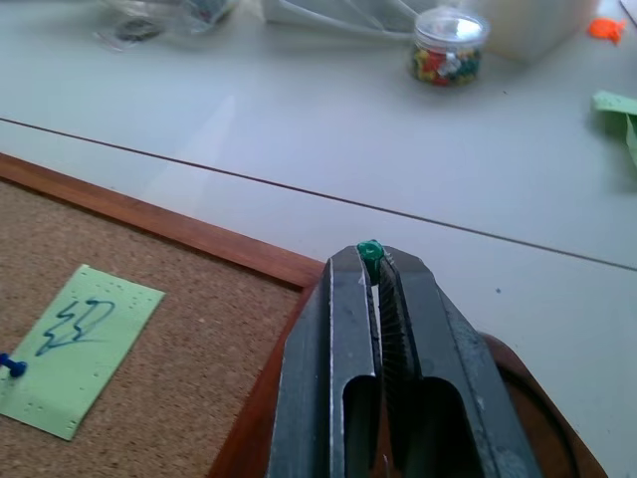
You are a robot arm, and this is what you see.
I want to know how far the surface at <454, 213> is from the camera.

approx. 24.2 centimetres

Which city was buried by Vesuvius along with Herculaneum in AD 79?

Pompeii was buried by the eruption.

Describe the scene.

A dark gripper holds a small green object at its tips above a white table. On the left is a wood-framed corkboard with a green note pinned to it by a blue pushpin. A clear jar of colorful small items stands toward the back, near some clear plastic.

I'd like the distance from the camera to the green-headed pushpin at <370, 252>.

approx. 9.6 centimetres

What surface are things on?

They are on a white tabletop.

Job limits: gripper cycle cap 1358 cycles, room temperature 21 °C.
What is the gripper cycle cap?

The gripper cycle cap is 1358 cycles.

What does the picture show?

A gripper with a small green item between its jaws, over a white table with a corkboard and a jar of colorful pieces.

